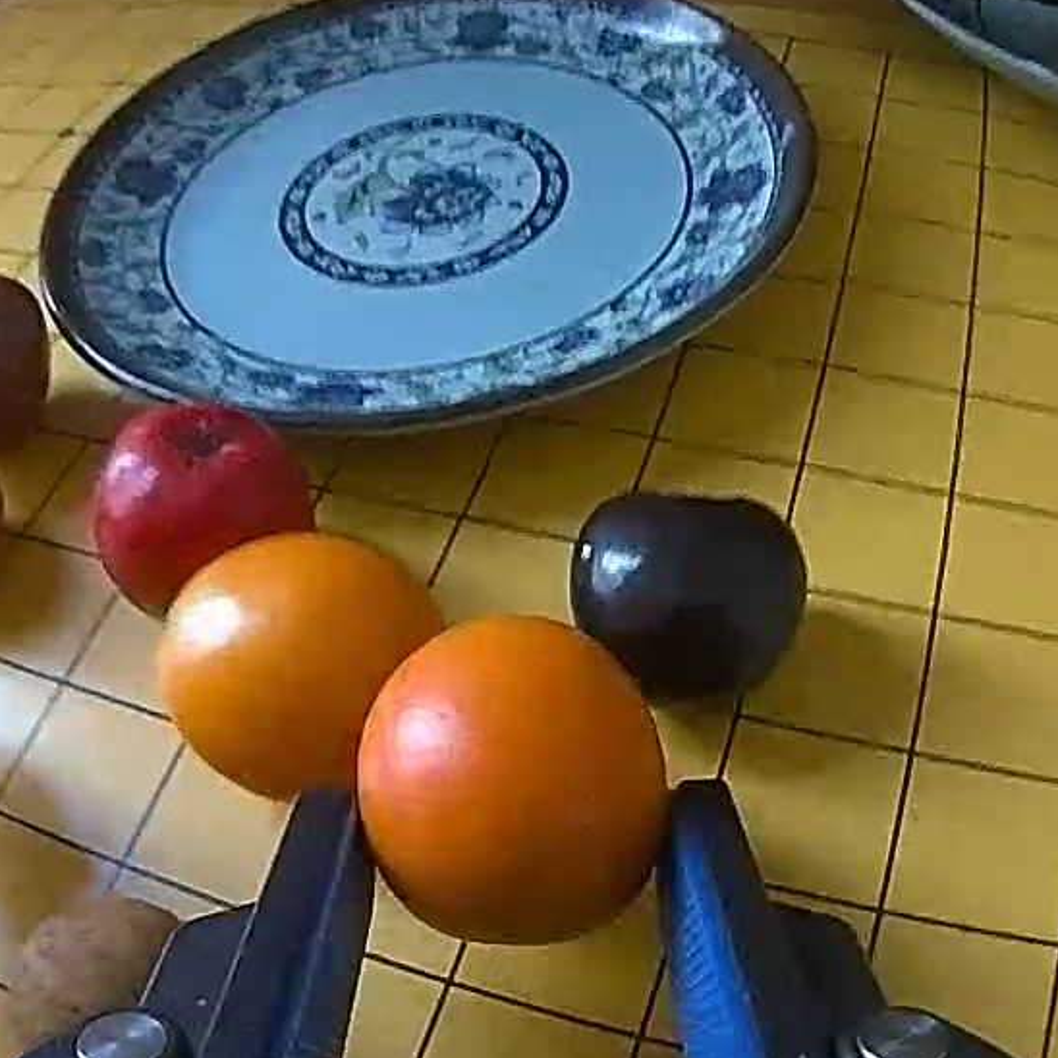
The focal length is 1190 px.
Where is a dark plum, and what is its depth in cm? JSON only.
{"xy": [688, 591], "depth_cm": 13.8}
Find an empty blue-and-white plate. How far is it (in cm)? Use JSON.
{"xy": [423, 190], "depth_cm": 22.5}
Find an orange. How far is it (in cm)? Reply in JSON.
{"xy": [514, 775], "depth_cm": 10.5}
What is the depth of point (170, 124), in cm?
24.3
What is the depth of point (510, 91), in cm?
24.6
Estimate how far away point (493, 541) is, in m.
0.174
